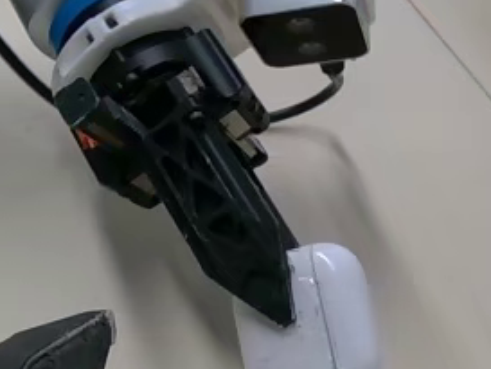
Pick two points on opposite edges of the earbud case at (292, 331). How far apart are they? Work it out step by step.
Real size ≈ 4.3 cm
Opposite edges: (240, 342), (373, 316)
Apparent size = sqrt((373 - 240)^2 + (342 - 316)^2) = 136 px
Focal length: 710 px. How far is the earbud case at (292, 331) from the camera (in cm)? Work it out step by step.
Distance from the camera = focal length * real size / apparent size = 710 * 4.3 / 136 = 22.4 cm
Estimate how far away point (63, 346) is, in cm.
8.5
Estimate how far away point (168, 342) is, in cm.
24.8
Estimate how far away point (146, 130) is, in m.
0.229
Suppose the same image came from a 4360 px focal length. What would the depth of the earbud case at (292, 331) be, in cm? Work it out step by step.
Distance from the camera = focal length * real size / apparent size = 4360 * 4.3 / 136 = 137.9 cm
